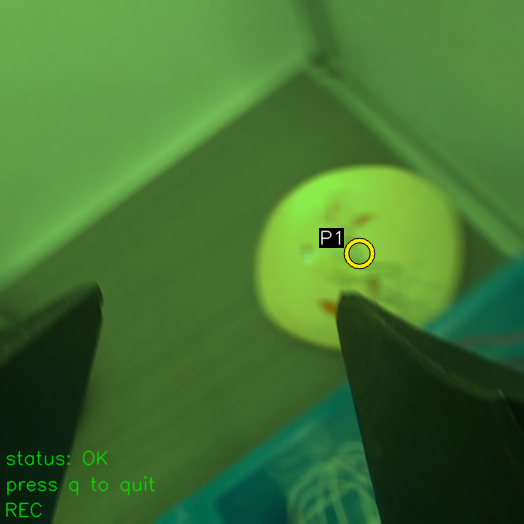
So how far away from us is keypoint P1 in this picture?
about 446 mm
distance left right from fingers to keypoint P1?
134 mm to the right
